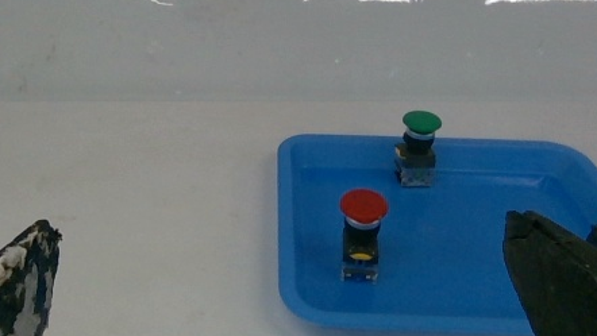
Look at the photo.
What's the 3D distance the green button @ (423,122) to the red cap @ (364,205)? No need to be exact.
Around 0.16 m, point to point.
Please work out how wide the red cap is. No need to be exact.
Close to 0.04 m.
which of the red cap and the green button does the camera see from farther away
The green button, by depth.
